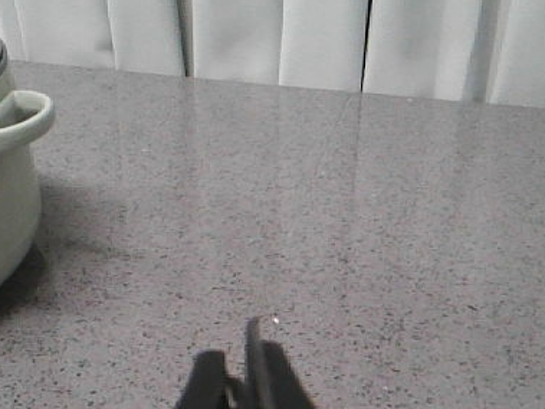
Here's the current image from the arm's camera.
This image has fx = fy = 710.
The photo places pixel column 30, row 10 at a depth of 81 cm.
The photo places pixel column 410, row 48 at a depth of 74 cm.
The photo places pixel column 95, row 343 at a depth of 39 cm.
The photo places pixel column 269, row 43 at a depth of 78 cm.
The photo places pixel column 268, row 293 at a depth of 44 cm.
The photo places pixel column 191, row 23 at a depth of 79 cm.
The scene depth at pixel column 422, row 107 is 73 cm.
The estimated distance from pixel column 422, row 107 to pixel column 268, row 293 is 36 cm.
